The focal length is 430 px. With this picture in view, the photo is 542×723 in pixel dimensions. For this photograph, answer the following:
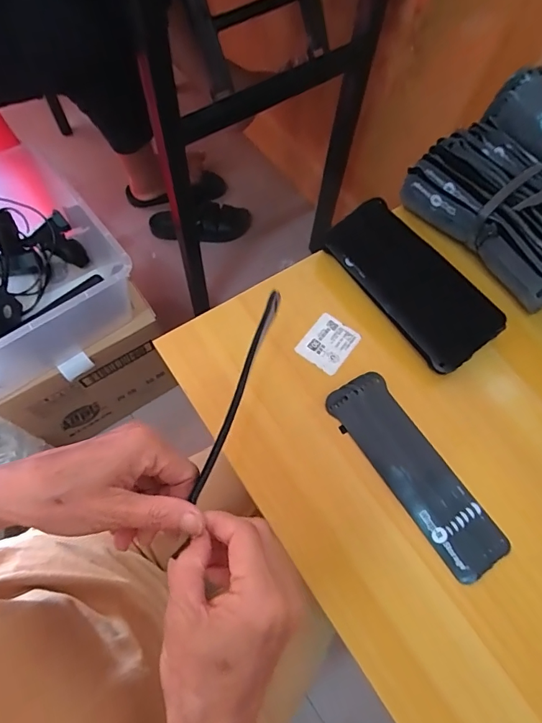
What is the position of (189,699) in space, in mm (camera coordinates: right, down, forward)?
(-39, 160, 203)

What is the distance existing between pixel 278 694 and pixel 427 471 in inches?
9.96

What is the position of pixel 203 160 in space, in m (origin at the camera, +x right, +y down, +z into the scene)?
(-0.190, -0.564, 1.209)

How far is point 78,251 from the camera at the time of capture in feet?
2.419

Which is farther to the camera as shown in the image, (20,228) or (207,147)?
(207,147)

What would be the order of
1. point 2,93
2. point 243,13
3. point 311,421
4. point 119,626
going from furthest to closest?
point 2,93 → point 243,13 → point 311,421 → point 119,626

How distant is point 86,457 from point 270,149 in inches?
44.15

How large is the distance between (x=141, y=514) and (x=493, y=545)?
31.4 cm

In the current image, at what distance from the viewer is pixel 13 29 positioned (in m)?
0.577

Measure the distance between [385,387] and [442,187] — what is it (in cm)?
22.7

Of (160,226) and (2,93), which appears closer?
(2,93)

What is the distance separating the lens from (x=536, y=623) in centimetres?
36.6

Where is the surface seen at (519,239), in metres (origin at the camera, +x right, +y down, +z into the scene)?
(0.252, -0.123, 0.436)

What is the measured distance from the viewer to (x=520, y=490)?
1.319ft

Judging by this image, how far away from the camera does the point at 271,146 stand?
1.162 metres

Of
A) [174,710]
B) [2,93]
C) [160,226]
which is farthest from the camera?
[160,226]

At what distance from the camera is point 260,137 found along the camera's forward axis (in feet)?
3.756

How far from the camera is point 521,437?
1.402ft

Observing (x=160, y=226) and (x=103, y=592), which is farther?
(x=160, y=226)

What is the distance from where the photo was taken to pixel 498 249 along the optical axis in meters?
0.454

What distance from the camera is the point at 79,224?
75.8 centimetres

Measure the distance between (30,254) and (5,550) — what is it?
50.2 cm

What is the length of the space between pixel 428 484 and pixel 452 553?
0.060 metres
